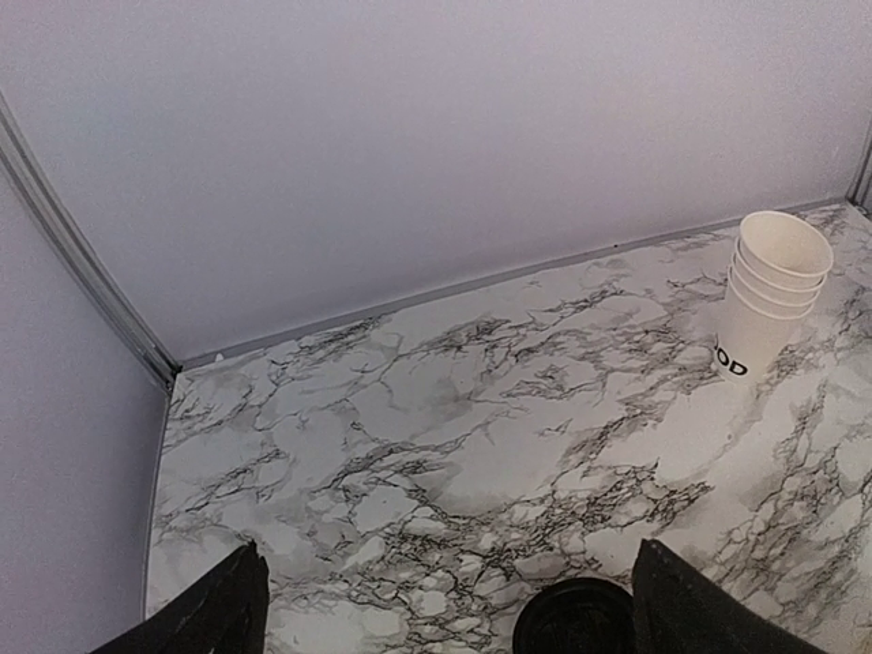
### how far is the black plastic lid @ (579, 616) off the gripper centerline, left or right? Use cm.
right by 9.2

### What's the approach distance from the fingertips to the black plastic lid @ (579, 616)? Use cm.
10.1

### Up or down, and how much, to bring the fingers in line with the black plastic lid @ (579, 616) in the wrist camera picture? Use cm.
down by 20.0

